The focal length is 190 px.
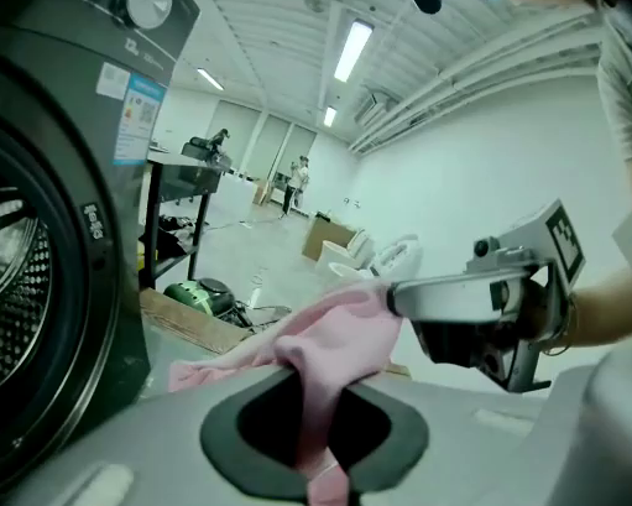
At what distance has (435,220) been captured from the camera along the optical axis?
1.489 metres

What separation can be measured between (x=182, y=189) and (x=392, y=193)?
8.145 ft

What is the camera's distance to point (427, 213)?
64.43 inches

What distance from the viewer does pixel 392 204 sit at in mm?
2352

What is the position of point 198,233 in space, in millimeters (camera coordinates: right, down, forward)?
(-706, -131, 1004)

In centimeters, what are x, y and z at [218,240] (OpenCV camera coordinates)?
(-108.9, -15.2, 192.6)

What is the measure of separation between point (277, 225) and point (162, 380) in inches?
122.40

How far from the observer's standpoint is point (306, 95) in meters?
3.226

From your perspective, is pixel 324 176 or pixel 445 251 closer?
pixel 445 251

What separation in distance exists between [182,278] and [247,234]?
4.384 ft

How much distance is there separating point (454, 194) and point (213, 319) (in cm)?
191.0

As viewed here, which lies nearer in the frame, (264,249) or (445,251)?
(445,251)

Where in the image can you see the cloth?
(327, 334)

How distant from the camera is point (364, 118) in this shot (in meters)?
3.004

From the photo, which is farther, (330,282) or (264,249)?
(264,249)

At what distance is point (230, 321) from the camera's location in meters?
1.045

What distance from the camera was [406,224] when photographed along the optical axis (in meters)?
1.895

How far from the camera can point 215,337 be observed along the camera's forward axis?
24.51 inches
